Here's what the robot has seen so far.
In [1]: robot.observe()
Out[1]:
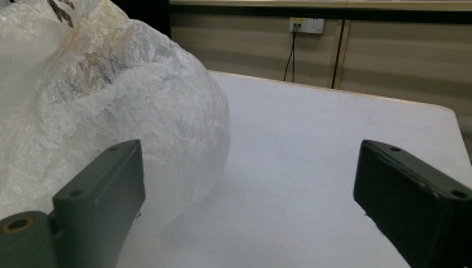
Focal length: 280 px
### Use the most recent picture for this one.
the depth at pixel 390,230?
3.2 inches.

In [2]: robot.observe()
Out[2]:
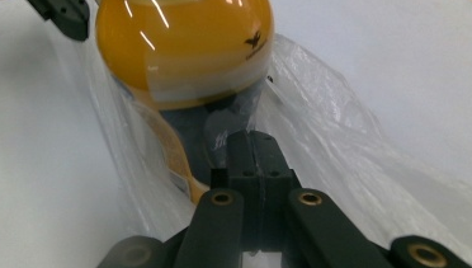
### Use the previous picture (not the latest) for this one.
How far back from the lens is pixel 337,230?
8.8 inches.

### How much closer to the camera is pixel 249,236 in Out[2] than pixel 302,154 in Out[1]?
9.5 inches.

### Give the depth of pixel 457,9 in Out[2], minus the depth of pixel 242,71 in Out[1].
-57.7 inches.

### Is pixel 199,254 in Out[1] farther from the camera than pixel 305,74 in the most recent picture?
No.

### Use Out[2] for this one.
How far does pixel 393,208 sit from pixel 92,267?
7.7 inches.

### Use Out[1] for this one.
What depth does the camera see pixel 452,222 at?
2.5 inches.

